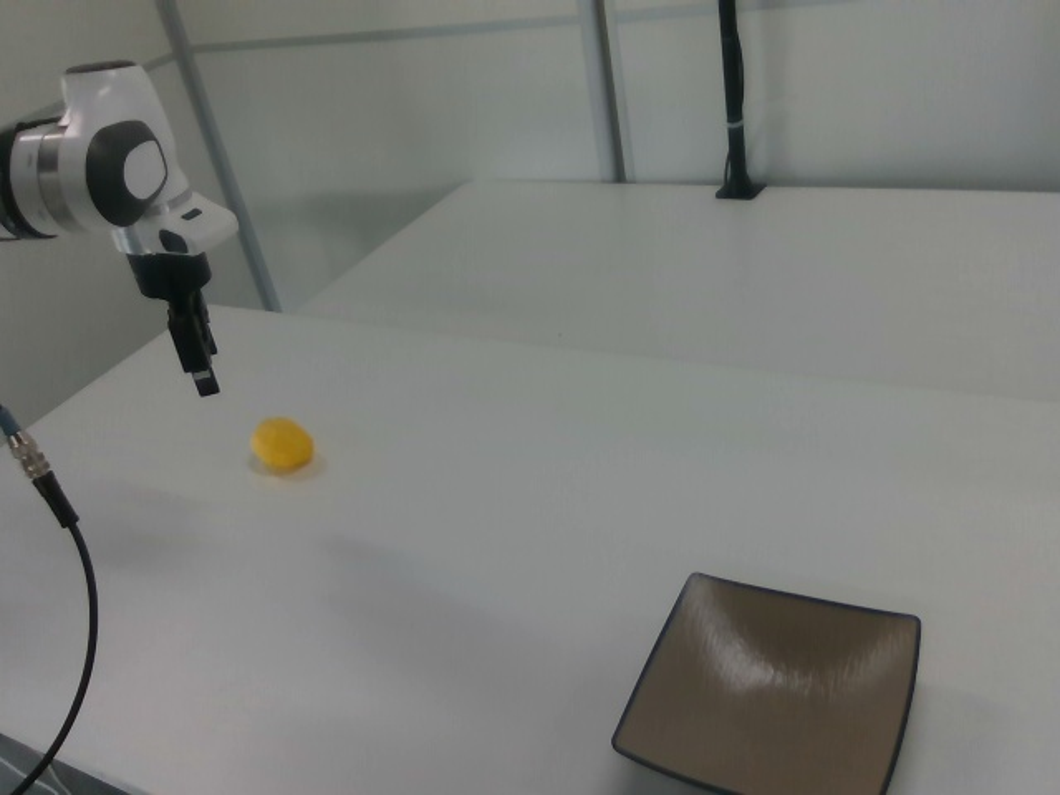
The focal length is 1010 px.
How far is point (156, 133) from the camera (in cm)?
97.1
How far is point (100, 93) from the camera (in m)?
0.919
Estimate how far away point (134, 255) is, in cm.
104.8
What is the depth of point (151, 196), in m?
0.931
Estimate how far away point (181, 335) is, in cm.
104.1
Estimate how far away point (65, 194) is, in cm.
88.1
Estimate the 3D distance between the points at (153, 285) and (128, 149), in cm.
18.1
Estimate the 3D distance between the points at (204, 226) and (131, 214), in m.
0.090
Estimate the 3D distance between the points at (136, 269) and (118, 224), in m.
0.135
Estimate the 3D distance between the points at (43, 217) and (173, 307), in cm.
18.2
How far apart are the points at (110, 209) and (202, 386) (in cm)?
25.2
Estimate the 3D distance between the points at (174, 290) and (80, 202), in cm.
17.6
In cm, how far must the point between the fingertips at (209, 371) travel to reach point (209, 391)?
5.5
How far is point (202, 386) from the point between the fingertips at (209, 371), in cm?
5.8
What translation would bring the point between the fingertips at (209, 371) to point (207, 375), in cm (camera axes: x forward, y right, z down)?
-6.0, 1.7, 0.5
